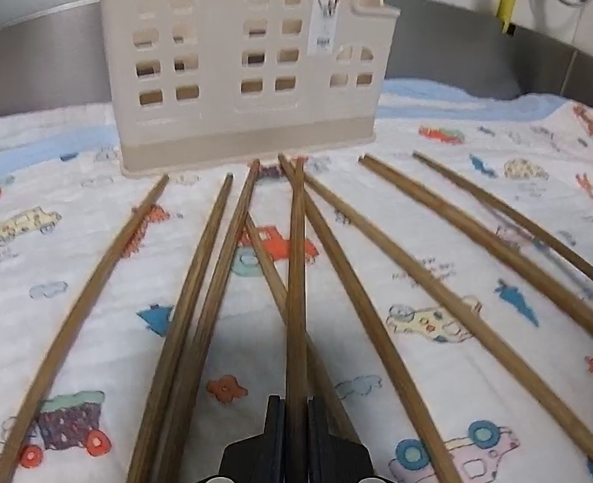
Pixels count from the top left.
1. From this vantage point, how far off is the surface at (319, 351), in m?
The camera is 0.159 m from the surface at (319, 351).
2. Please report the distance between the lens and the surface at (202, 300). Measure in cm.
Approximately 17.4 cm.
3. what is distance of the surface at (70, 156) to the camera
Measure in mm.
Depth: 268 mm.
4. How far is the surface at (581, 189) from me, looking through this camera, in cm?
31.0 cm from the camera.
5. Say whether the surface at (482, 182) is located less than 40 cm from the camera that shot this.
Yes
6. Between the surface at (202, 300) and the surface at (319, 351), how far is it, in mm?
Looks like 57 mm.
